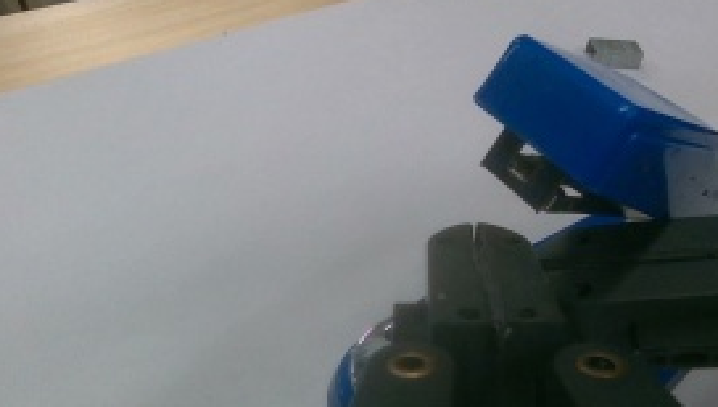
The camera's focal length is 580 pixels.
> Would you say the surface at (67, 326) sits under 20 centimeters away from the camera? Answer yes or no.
Yes
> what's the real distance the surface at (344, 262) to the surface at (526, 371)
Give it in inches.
Around 4.5 inches
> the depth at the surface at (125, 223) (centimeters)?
Around 18.2 centimeters
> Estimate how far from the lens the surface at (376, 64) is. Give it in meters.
Around 0.251 meters
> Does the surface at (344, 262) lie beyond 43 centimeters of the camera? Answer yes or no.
No
